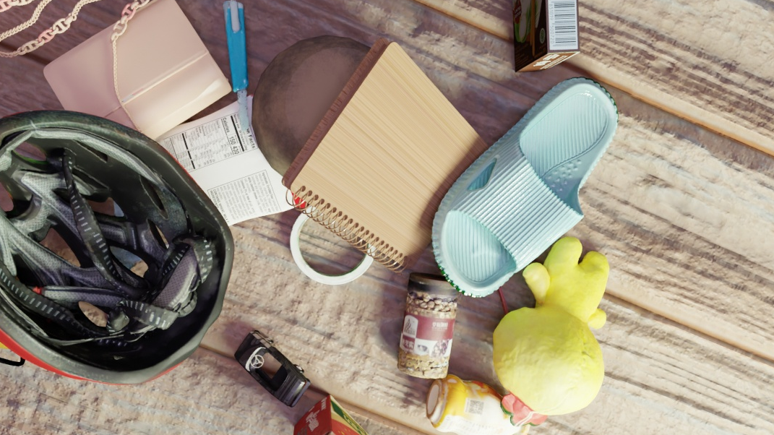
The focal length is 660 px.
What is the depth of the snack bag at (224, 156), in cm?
70.6
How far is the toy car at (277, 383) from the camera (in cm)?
71.3
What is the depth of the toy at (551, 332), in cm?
70.5
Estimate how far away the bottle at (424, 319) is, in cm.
71.8
